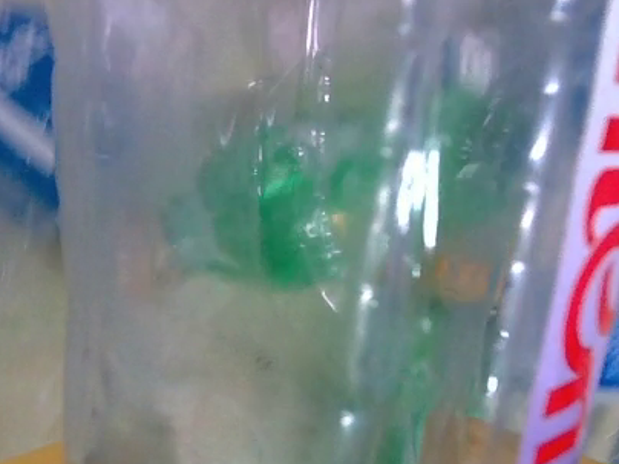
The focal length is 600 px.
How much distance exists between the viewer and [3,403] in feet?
0.639

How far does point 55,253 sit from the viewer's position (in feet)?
0.702

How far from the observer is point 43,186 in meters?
0.161

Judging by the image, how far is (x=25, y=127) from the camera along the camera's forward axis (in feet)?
0.529
